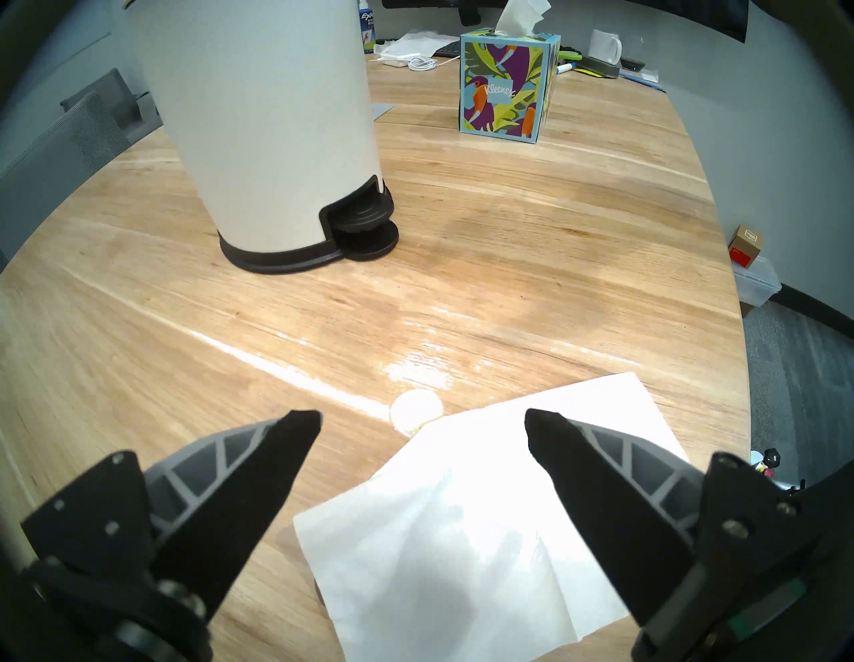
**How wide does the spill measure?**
The real-world width of the spill is close to 3.3 cm.

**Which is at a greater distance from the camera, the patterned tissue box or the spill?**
Seen from the camera, of the patterned tissue box and the spill the further one is the patterned tissue box.

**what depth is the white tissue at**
From the lens, the white tissue is about 15.8 cm away.

